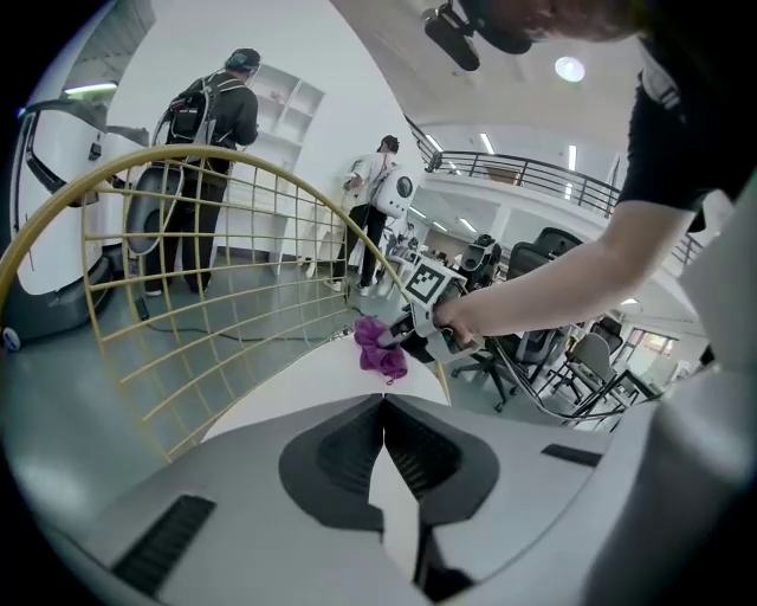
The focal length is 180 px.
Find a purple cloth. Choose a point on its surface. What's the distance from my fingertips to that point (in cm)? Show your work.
Where the fingertips would meet: at (394, 388), depth ≈ 11.0 cm
Purple cloth: at (390, 362), depth ≈ 32.0 cm
Ahead = object depth − fingertip depth = 32.0 − 11.0 = 21.0 cm
Right of the fingertips ≈ 0.8 cm
Down from the fingertips ≈ 5.1 cm
Total distance = √(ahead² + right² + down²) = √(21.0² + 0.8² + 5.1²) = 21.6 cm
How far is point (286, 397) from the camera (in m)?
0.224
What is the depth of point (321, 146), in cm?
146.2
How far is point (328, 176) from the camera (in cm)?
172.6
